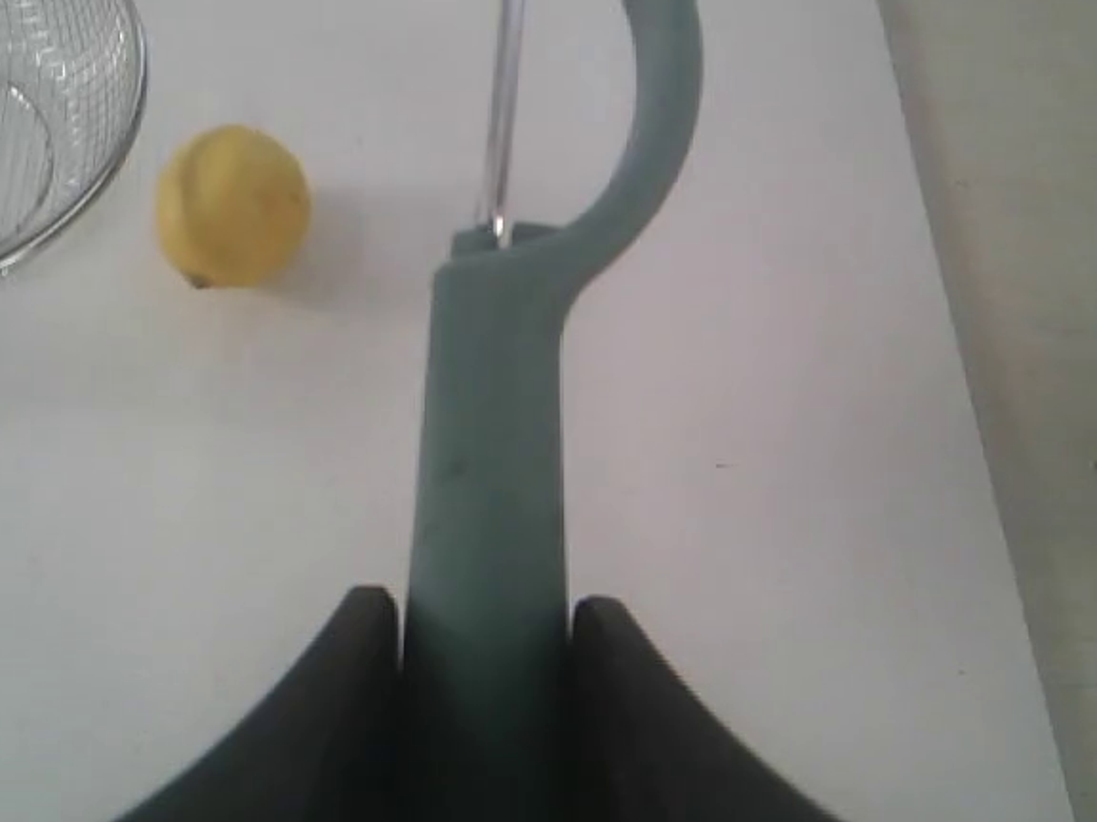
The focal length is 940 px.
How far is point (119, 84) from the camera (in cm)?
37.1
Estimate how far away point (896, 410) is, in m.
0.424
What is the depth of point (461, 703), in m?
0.102
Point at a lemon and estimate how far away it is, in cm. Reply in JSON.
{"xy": [231, 189], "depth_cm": 35.4}
